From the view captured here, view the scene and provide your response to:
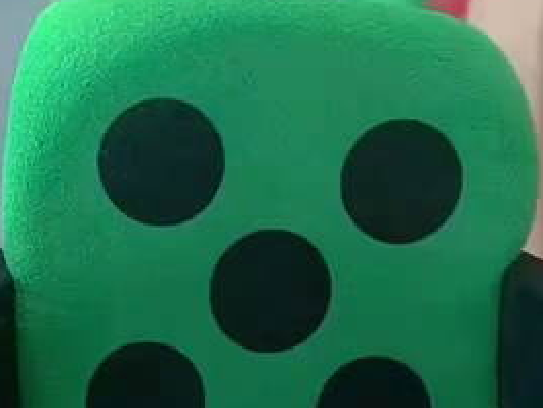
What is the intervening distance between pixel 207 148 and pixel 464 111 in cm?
3.4

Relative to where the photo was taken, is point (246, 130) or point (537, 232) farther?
point (537, 232)

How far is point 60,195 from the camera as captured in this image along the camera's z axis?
8.4cm

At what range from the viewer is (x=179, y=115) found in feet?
0.278

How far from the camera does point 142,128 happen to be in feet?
0.276

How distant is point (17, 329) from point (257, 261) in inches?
1.32

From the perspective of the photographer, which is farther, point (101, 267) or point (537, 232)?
point (537, 232)

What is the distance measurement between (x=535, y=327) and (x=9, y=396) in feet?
0.229

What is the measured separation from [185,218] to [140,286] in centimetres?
1.1

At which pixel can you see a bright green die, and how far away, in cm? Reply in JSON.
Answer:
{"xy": [269, 275], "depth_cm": 9.0}

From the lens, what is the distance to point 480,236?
0.093 metres

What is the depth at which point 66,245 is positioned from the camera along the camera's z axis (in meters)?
0.085

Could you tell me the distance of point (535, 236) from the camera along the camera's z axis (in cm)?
30.8

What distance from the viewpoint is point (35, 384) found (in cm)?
8.8

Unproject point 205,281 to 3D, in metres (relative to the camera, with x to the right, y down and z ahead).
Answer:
(-0.009, 0.010, 0.089)

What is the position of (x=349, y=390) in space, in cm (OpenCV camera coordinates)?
(1.0, 2.5, 9.4)

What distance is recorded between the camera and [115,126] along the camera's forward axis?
0.084 meters
